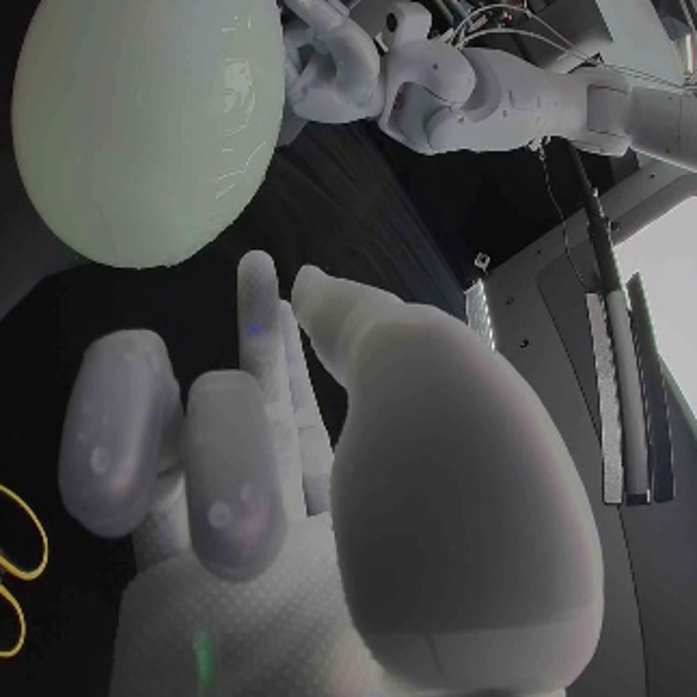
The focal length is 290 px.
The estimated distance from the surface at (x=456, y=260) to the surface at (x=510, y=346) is 1.13 meters.
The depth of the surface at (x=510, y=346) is 2.05 meters.
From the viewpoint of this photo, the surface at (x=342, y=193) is 1.57 meters away.
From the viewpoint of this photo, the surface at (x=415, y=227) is 2.48 meters away.
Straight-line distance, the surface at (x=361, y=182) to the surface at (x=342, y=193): 0.40 meters.
